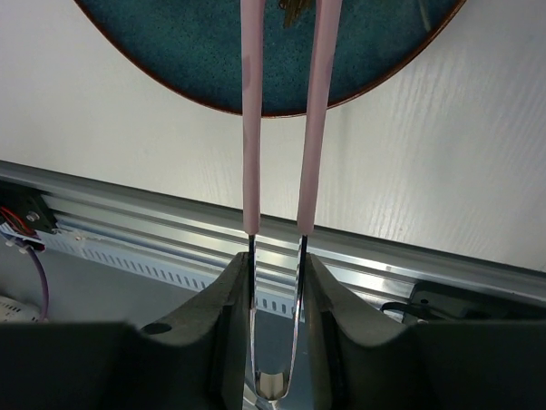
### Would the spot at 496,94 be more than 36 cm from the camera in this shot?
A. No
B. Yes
A

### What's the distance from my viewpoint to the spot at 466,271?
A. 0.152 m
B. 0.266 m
B

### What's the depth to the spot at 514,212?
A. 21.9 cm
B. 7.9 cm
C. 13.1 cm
A

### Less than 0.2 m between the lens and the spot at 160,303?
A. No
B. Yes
A

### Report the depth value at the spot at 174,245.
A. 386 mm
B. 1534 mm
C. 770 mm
A

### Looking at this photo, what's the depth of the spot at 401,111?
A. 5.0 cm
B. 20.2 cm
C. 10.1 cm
B

